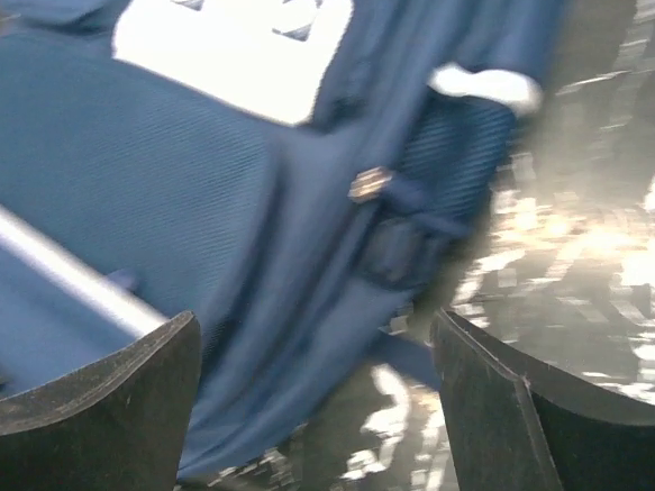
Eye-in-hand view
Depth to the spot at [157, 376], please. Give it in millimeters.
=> 103 mm
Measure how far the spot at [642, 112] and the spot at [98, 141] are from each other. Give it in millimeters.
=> 299 mm
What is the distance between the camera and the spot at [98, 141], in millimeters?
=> 236 mm
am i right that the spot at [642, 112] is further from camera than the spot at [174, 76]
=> yes
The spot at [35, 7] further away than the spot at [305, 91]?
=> yes
